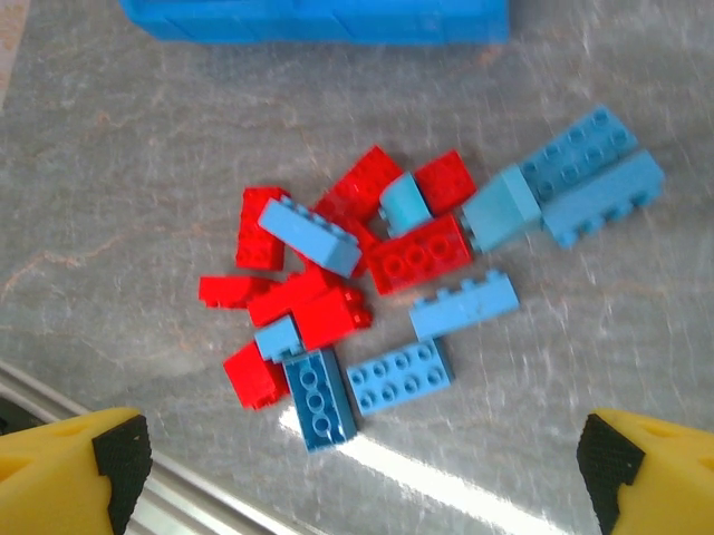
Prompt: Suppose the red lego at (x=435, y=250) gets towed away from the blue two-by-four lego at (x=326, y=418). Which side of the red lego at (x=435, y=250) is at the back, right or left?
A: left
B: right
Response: A: left

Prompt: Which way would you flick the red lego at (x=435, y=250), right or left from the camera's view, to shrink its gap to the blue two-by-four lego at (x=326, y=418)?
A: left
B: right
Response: A: left

